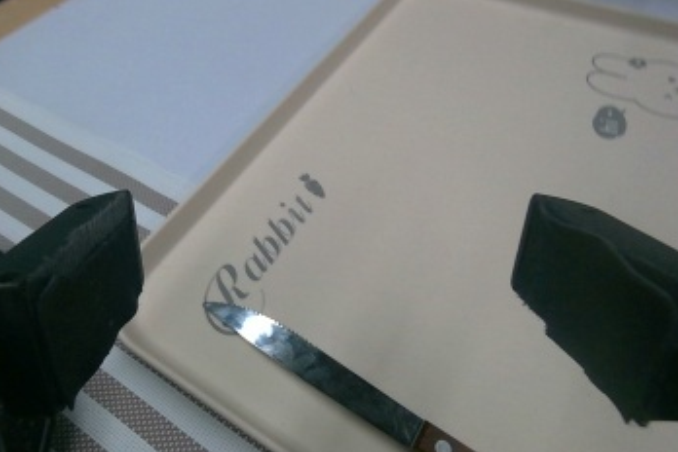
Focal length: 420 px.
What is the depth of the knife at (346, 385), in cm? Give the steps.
Actual span ≈ 1.4 cm
Opposite edges: (336, 402), (354, 374)
Apparent span = √((354 − 336)² + (402 − 374)²) = 33 px
Distance from the camera = focal length × actual span ÷ apparent span = 420 × 1.4 ÷ 33 = 17.8 cm
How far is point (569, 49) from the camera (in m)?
0.308
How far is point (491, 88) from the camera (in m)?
0.286
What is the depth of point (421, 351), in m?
0.186
